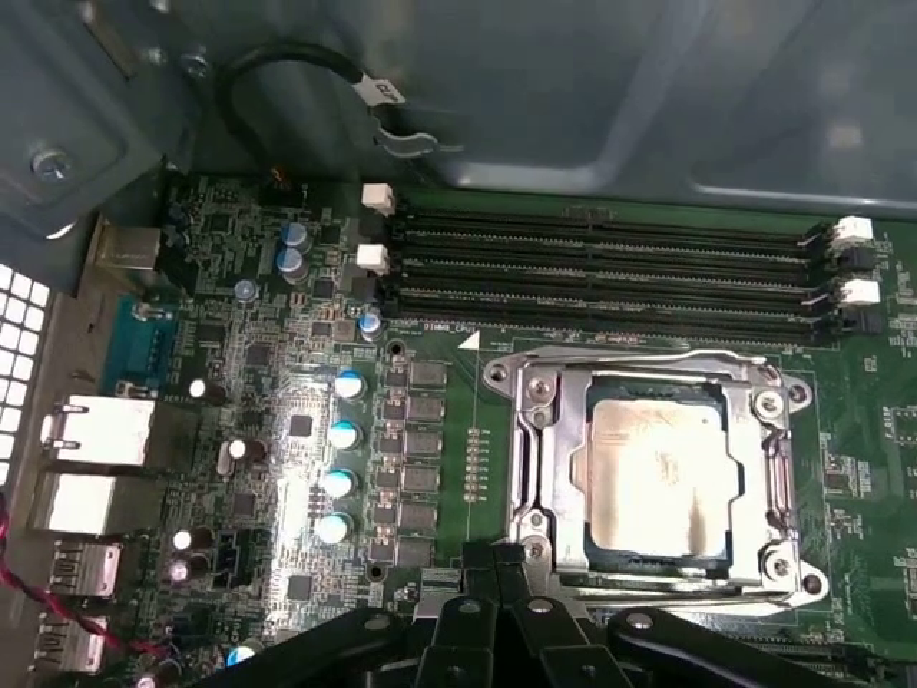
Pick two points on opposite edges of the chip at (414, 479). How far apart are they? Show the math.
Physical size ~ 1.1 cm
Endpoints: (401, 479), (439, 479)
Apparent size = 439 - 401 = 38 px
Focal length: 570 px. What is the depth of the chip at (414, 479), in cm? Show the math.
Depth = focal length * physical size / apparent size = 570 * 1.1 / 38 = 16.5 cm
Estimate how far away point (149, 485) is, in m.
0.157
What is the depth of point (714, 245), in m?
0.184
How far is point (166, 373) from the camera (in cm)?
17.4
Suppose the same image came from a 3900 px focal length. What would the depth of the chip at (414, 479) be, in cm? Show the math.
Depth = focal length * physical size / apparent size = 3900 * 1.1 / 38 = 112.9 cm
